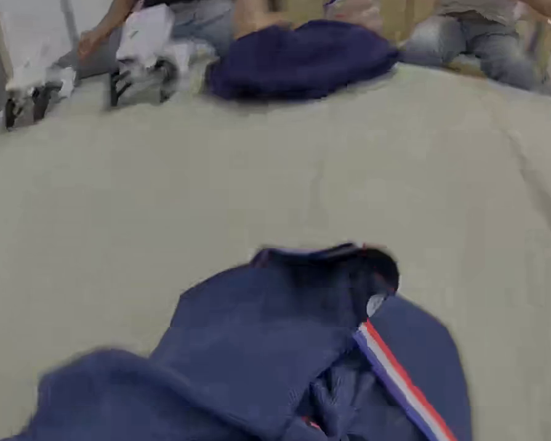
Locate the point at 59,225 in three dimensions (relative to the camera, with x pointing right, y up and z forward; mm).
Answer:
(-259, 4, 375)

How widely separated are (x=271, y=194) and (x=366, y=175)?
0.360ft

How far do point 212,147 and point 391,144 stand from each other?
9.30 inches

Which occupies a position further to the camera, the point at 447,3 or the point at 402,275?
the point at 447,3

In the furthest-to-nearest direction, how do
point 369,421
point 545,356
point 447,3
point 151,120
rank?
point 447,3
point 151,120
point 545,356
point 369,421

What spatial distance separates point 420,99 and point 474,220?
0.353m

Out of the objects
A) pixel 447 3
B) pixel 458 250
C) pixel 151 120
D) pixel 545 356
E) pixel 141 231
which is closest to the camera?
pixel 545 356

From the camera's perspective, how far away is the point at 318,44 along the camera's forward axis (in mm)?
654

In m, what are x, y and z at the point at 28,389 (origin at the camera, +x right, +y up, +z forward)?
(-0.206, -0.123, 0.216)

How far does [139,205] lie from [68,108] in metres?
0.593

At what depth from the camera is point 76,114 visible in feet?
2.307

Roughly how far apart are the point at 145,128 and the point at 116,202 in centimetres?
21.1

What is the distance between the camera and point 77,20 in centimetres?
128.2

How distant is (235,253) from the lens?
1.007ft

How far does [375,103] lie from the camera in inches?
22.11

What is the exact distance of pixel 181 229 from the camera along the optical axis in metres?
0.340

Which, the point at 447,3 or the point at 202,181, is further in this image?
the point at 447,3

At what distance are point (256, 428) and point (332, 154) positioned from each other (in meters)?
0.371

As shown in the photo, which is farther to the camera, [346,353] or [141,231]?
[141,231]

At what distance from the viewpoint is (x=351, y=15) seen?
1397mm

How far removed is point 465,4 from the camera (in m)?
1.006

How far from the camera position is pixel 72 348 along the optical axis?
0.243 m

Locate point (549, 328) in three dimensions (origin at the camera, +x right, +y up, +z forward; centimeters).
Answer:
(22.3, -7.8, 21.6)
